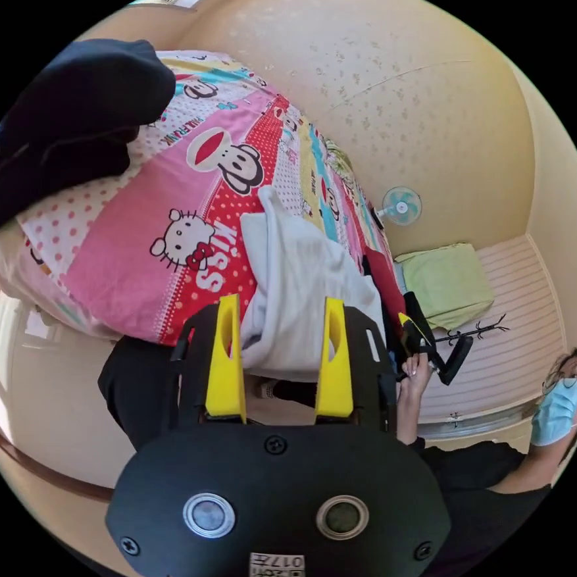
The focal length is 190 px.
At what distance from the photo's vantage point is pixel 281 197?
56.1 cm

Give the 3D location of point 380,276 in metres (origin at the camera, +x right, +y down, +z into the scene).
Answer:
(0.501, -0.069, 0.940)

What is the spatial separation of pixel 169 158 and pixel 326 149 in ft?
5.541

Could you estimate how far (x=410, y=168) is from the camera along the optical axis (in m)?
1.689

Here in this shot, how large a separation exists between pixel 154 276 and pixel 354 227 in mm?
1197

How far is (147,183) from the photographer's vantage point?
0.800 ft

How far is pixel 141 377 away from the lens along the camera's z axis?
0.213 m

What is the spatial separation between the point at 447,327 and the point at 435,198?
6.580ft

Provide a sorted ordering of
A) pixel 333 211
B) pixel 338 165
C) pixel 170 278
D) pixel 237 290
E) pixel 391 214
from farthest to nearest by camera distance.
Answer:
pixel 391 214 > pixel 338 165 > pixel 333 211 > pixel 237 290 > pixel 170 278

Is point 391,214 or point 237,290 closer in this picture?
point 237,290

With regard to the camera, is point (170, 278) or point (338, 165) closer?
point (170, 278)

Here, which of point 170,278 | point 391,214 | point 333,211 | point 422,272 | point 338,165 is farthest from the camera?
point 422,272

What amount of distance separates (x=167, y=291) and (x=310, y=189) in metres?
0.789

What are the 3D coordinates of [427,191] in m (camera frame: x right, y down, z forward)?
(1.848, -1.322, 1.879)

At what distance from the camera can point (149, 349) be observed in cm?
24.5

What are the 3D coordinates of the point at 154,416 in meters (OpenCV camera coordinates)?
(-0.202, 0.189, 0.191)

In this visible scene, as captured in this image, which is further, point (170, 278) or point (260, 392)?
point (260, 392)

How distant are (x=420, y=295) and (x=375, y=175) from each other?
202.0 centimetres

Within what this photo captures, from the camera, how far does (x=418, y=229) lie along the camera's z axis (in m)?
2.468

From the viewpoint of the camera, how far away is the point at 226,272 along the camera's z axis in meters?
0.317

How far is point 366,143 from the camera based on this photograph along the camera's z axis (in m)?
1.578

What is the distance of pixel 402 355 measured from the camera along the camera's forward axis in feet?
3.219

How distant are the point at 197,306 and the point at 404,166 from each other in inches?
101.43
